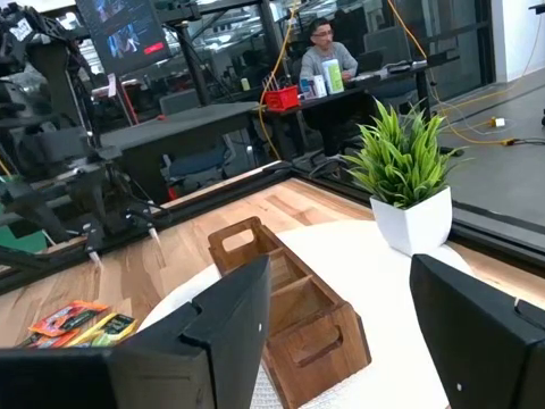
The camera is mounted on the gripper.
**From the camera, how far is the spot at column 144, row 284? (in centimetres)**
I'd say 55.2 cm.

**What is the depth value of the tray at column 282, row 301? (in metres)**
It's roughly 0.331 m from the lens.

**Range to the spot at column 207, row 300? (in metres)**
Approximately 0.076 m.

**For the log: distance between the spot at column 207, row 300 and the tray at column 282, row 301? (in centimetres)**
Around 26.6 cm, point to point.

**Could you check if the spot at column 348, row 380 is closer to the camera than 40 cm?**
yep

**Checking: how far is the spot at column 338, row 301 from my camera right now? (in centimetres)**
I'd say 28.9 cm.

